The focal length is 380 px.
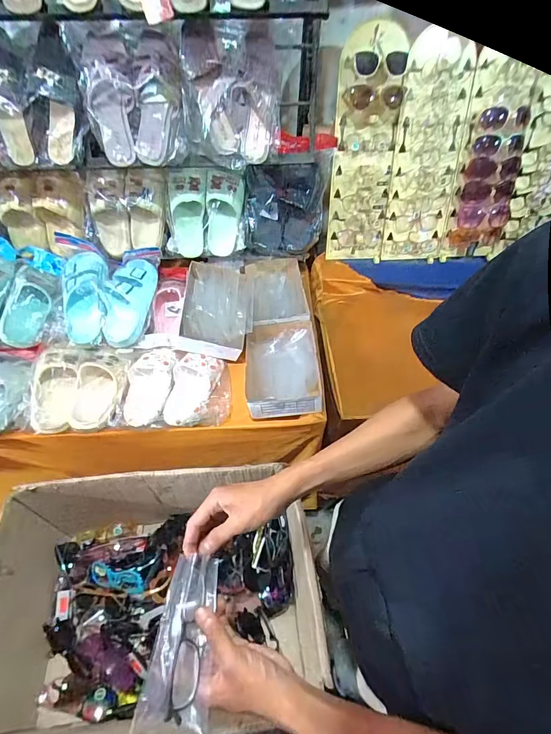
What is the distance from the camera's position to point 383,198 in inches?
39.70

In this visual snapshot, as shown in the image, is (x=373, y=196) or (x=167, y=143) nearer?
(x=167, y=143)

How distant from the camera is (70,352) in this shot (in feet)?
2.889

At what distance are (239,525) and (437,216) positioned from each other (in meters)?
0.988

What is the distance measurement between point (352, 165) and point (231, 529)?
36.01 inches

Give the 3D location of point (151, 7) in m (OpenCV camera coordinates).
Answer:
(-0.207, -0.601, 0.628)

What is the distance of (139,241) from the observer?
3.296ft

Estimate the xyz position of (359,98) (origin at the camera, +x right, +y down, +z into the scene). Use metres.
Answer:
(0.200, -0.639, 0.894)

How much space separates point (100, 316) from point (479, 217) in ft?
3.417

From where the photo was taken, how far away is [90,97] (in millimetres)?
758

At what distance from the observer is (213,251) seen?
1022 mm

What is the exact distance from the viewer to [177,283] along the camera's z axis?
1067 millimetres

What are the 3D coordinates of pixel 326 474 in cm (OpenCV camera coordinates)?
(6.2, 13.0, 45.7)

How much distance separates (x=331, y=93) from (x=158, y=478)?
3.440 feet

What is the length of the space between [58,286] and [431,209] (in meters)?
1.012

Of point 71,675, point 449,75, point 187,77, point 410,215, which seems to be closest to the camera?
point 71,675

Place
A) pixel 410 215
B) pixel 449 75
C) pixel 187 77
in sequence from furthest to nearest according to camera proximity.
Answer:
pixel 410 215 > pixel 449 75 > pixel 187 77

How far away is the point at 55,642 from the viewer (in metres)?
0.725

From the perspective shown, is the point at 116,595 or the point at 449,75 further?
the point at 449,75

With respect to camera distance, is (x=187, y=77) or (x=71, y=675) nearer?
(x=71, y=675)

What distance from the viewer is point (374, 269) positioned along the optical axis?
3.604ft

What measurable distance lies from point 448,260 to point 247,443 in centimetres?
79.6

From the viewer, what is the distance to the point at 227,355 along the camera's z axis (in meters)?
0.911
